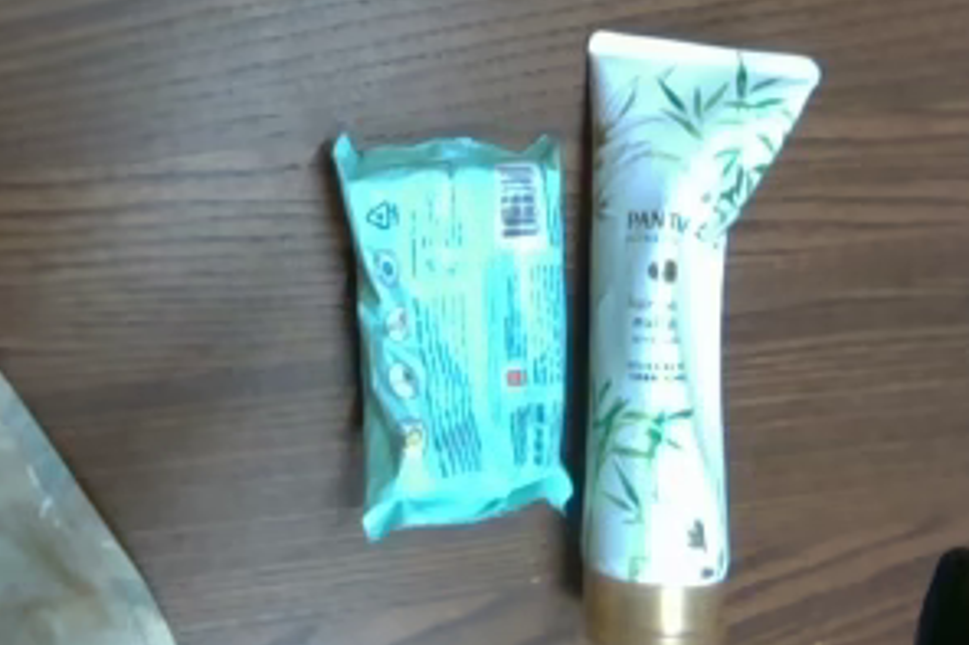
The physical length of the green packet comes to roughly 12.4 cm.
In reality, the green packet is 6.9 cm wide.
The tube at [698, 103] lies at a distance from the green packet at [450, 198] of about 9.3 cm.
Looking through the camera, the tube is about 36.0 cm away.
